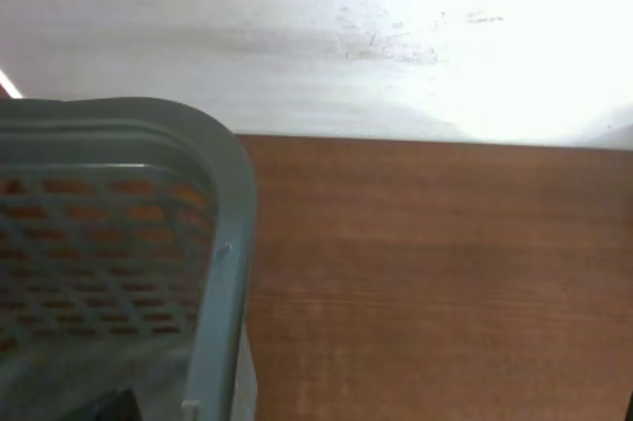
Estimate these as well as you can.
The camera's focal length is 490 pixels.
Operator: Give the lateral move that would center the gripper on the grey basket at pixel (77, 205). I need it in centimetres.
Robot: 18.1 centimetres left
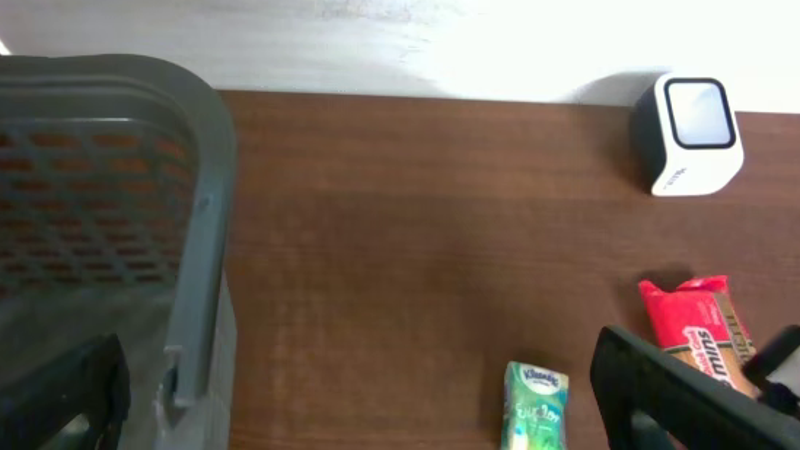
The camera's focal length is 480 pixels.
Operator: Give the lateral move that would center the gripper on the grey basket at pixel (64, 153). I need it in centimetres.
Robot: 17.7 centimetres left
